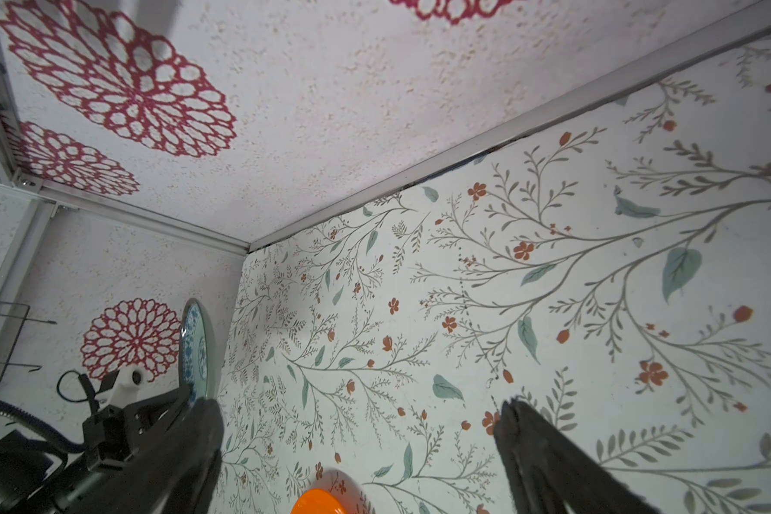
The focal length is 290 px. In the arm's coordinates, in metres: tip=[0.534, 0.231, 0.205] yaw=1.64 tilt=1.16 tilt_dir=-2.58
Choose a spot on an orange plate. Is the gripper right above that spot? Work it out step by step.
Orange plate: pixel (315, 503)
Spot straight below the gripper: (551, 412)
Offset right in the image ~ -0.257 m
Offset up in the image ~ -0.083 m
Image right, in the arm's axes = (cos(yaw), sin(yaw)) = (cos(1.64), sin(1.64)) = (-0.069, 0.998)
Image up, in the arm's axes = (-sin(yaw), cos(yaw)) = (-0.998, -0.069)
Move = offset right * image right + offset up * image up = -0.257 * (-0.069, 0.998) + (-0.083) * (-0.998, -0.069) = (0.101, -0.251) m
New position = tip + move = (0.534, 0.231) + (0.101, -0.251) = (0.635, -0.020) m
Length of the move = sqrt(0.101**2 + (-0.251)**2) = 0.271 m
Lined up (within 0.02 m)? 0.271 >= 0.02, so no
